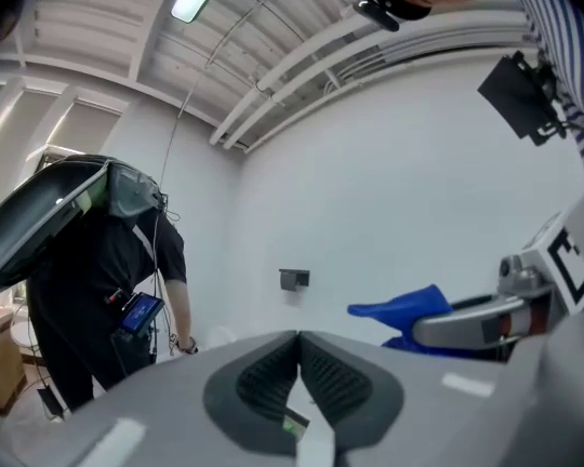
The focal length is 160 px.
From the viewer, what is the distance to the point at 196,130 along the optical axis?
160.3cm

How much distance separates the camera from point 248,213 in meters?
1.625

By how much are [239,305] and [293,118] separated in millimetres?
1874

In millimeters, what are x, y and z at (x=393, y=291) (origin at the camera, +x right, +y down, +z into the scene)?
(491, 271, 681)

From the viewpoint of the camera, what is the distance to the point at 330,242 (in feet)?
3.186

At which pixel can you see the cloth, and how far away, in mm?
(407, 305), 135 mm

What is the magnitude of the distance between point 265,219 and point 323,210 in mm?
572

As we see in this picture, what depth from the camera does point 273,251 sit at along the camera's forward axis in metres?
1.266

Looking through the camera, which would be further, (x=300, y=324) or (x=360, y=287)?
(x=300, y=324)

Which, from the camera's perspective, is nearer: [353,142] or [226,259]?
[353,142]

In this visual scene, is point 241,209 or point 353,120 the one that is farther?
point 241,209

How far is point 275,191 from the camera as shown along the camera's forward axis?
4.690 ft

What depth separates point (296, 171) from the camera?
1316 millimetres

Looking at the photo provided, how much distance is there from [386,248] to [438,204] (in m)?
0.340

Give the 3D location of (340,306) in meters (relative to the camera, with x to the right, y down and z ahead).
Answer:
(0.270, 0.404, 0.829)

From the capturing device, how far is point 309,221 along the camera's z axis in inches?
43.69

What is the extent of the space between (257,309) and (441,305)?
131.2 cm

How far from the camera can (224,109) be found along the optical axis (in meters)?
1.645
